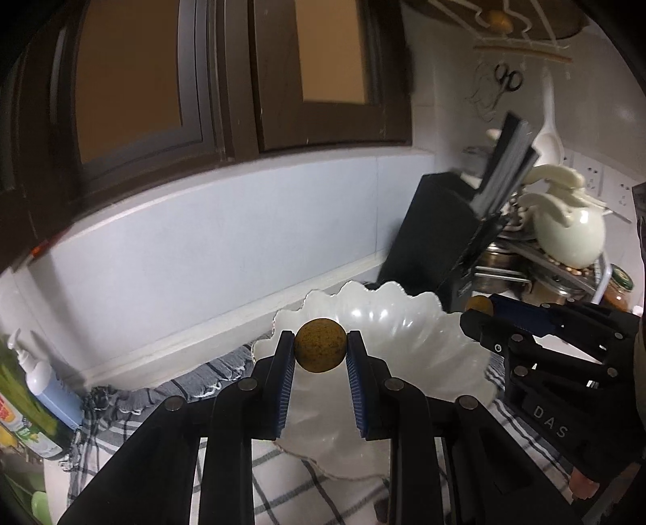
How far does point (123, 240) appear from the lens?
0.223 meters

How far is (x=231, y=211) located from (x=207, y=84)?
0.251 meters

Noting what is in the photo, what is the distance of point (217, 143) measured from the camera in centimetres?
34.8

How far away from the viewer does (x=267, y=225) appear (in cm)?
32.8

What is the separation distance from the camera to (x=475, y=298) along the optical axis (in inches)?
5.71

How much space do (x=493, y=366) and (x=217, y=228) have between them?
0.434 m

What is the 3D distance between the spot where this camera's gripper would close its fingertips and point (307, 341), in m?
0.021

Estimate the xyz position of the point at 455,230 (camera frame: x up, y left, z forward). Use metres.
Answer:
(0.056, -0.173, 0.282)

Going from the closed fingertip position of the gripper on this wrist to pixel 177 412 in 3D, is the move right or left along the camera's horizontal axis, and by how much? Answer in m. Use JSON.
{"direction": "left", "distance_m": 0.043}

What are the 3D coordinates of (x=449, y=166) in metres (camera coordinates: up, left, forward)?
(0.250, -0.299, 0.479)

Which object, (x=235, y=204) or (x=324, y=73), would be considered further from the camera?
(x=324, y=73)

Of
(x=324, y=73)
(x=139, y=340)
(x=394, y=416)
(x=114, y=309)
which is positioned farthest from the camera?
(x=324, y=73)

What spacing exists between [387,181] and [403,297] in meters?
0.210

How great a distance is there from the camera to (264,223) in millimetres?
324

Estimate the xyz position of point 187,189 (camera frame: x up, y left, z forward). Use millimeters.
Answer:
(100, 155, 250)

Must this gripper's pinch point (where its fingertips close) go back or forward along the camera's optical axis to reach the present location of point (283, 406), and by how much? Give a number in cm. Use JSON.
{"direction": "back", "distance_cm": 5.5}

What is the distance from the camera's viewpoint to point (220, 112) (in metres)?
0.298

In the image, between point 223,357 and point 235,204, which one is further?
point 223,357

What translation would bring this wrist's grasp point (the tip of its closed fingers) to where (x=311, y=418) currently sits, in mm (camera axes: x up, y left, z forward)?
(-131, 9, 121)

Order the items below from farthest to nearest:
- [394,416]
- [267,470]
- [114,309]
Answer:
[114,309], [267,470], [394,416]

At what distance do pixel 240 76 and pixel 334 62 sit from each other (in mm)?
187

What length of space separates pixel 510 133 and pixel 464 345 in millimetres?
262

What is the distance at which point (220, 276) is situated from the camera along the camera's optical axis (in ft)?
1.052

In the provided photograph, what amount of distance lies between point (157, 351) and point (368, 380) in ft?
1.144

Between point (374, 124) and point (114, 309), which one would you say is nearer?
point (114, 309)

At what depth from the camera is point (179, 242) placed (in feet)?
0.882

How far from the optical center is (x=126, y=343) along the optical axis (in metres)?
0.271
